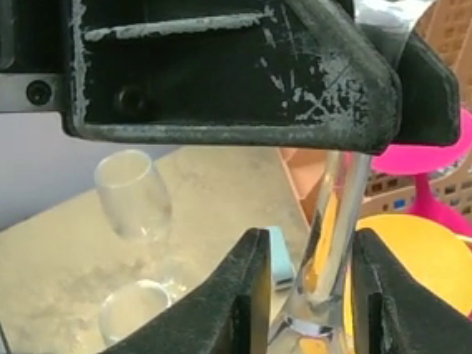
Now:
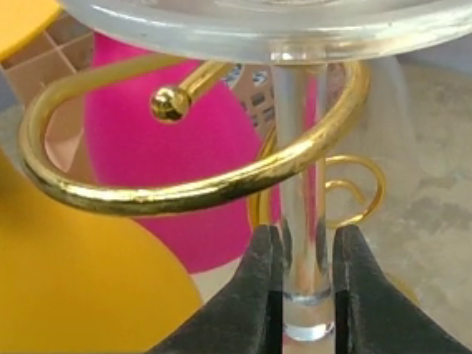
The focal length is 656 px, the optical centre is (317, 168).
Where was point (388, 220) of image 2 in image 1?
out of view
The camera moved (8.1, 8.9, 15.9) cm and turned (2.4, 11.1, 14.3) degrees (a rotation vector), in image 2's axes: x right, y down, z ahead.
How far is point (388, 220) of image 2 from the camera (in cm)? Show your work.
Match in image 1: out of view, so can't triangulate
Depth ≈ 55.0 cm
